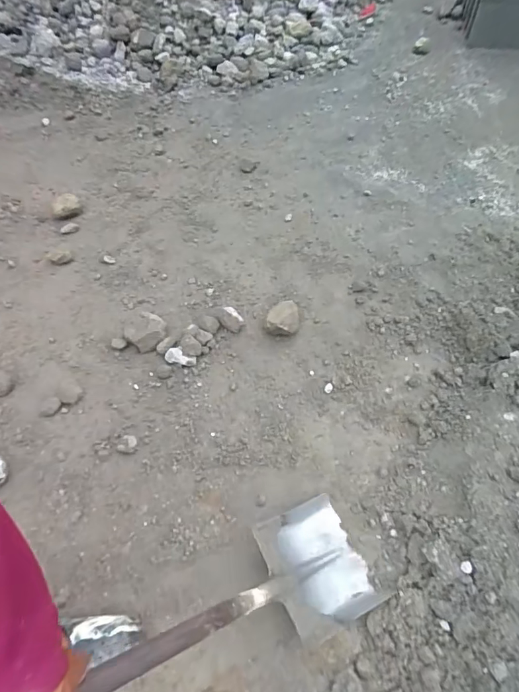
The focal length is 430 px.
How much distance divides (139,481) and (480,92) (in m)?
2.42

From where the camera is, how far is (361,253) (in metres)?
1.46

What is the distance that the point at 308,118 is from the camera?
6.610 ft

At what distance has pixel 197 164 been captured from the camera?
1798mm

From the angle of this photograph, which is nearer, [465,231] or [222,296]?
[222,296]

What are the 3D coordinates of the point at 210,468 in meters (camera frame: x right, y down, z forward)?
(-0.119, 0.300, 1.046)

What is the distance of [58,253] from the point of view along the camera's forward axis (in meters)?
1.48

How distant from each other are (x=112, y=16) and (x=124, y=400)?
223.8 cm

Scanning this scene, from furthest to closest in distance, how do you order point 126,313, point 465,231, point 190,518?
point 465,231
point 126,313
point 190,518

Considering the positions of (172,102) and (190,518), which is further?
(172,102)

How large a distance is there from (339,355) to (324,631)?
2.191 ft

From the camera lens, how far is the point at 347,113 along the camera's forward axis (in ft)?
6.80

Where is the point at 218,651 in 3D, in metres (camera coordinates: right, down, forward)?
(-0.081, 0.608, 0.852)

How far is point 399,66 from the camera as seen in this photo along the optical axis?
2.40 metres

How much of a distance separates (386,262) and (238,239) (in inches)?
20.45

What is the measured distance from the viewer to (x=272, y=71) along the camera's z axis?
7.606ft

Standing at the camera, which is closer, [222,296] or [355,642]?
[355,642]

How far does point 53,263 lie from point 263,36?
184.3 cm

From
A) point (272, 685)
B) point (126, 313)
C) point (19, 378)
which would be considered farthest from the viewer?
point (126, 313)

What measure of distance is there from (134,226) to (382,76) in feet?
5.41

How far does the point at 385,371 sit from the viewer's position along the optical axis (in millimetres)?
1207

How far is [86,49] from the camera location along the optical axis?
219.7 centimetres

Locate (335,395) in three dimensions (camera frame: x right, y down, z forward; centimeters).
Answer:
(20.6, 13.3, 115.5)
